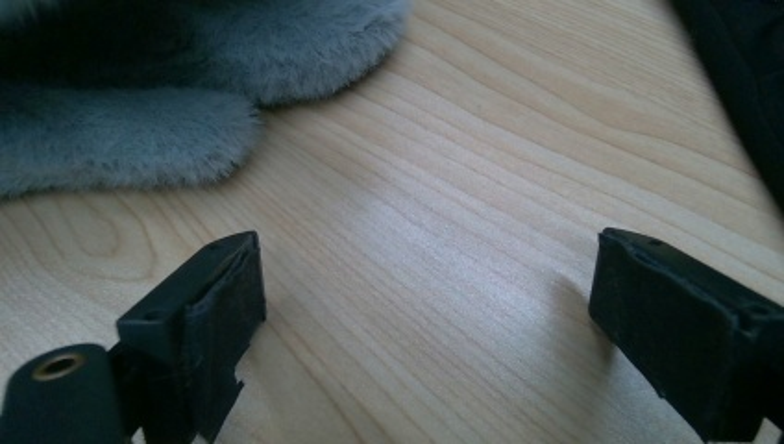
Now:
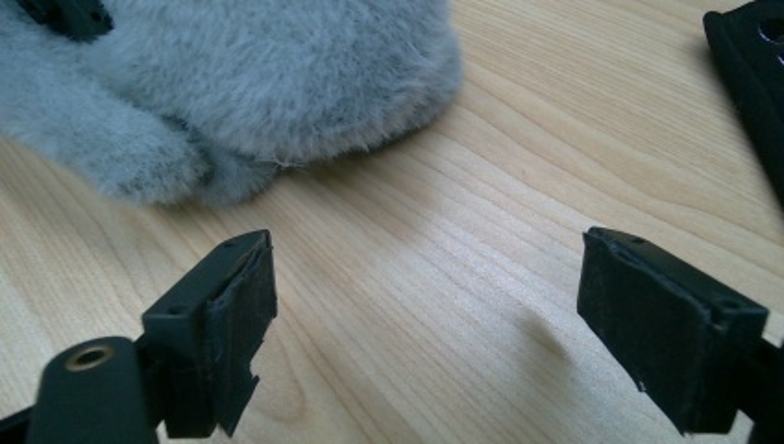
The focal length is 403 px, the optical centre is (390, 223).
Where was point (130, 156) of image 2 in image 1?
moved
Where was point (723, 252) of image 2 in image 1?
[681, 177]
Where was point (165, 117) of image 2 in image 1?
moved
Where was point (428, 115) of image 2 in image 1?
[376, 50]
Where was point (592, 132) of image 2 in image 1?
[549, 65]
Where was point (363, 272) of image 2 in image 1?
[309, 214]
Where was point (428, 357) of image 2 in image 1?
[380, 296]
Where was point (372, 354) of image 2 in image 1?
[320, 296]
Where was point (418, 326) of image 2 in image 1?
[370, 265]
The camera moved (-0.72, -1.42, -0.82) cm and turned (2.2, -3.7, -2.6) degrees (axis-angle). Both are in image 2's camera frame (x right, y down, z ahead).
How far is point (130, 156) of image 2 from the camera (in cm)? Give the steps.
In image 1: it moved, so can't triangulate
Depth ≈ 11.3 cm
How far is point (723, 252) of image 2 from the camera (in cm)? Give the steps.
In image 1: (681, 177)
Lens distortion: small
Without the rotation = (681, 177) rotated by (-2.2, 3.7, 2.6) degrees = (723, 205)
Disparity in y = 205 - 252 = -47 px
Pixels from centre = 205 - 223 = -18 px
Depth = (focal length * move down - pixels from centre * move ahead) / disparity = (403 * (-1.42) - (-18) * (-0.82)) / (-47) = (-572.26 - 14.76) / (-47) = -587.02 / (-47) = 12.5 cm
